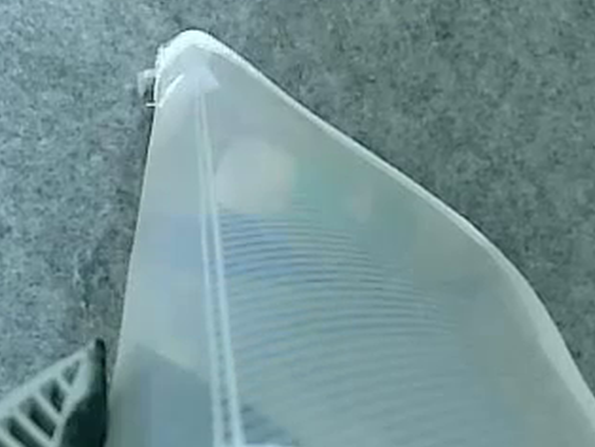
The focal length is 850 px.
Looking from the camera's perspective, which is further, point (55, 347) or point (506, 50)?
point (506, 50)

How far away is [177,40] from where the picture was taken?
10.12 inches

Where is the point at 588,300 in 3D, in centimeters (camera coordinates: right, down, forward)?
(9.4, 2.5, 29.0)

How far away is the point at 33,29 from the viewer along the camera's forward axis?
0.806ft

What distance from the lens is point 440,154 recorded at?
279mm

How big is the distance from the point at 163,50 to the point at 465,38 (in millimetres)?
97

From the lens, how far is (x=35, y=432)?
0.106 meters

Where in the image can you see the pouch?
[355, 330]

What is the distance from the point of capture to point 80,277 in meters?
0.244

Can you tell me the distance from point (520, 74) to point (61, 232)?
15.5cm

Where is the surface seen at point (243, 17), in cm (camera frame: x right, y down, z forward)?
(-1.7, -6.2, 26.4)

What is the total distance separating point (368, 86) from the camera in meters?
0.274

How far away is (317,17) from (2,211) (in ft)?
0.370

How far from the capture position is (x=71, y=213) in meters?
0.245

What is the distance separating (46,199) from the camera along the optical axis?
24.3cm
